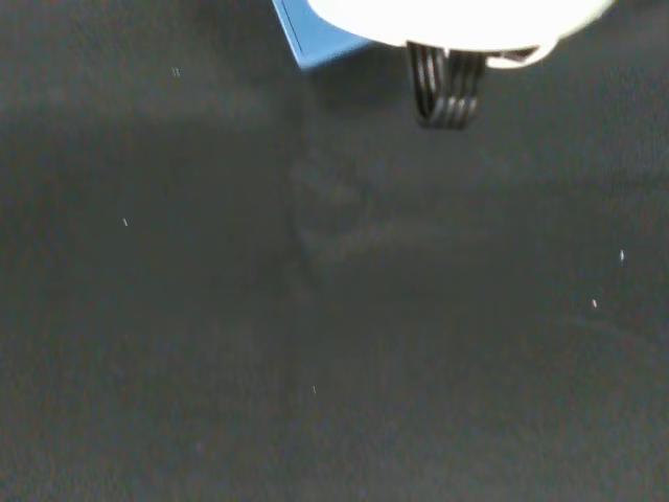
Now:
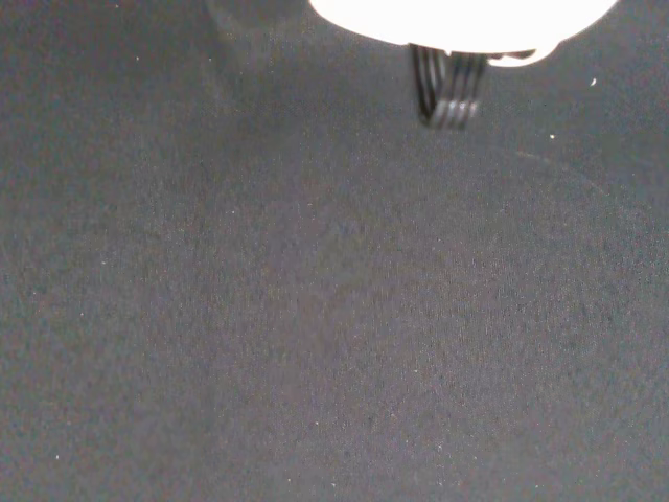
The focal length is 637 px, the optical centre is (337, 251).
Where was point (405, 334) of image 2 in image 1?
out of view
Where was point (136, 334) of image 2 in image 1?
out of view
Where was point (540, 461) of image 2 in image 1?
out of view
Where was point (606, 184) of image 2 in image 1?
[648, 349]
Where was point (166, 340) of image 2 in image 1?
out of view
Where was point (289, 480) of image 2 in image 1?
out of view
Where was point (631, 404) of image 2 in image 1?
out of view
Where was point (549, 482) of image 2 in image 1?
out of view
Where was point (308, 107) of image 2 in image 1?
[370, 300]
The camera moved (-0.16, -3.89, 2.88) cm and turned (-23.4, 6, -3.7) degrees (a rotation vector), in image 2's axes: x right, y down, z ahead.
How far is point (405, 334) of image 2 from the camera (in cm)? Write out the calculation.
Match in image 1: out of view, so can't triangulate
Estimated depth ≈ 26.4 cm
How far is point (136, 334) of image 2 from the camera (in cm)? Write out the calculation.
Match in image 1: out of view, so can't triangulate
Estimated depth ≈ 26.9 cm
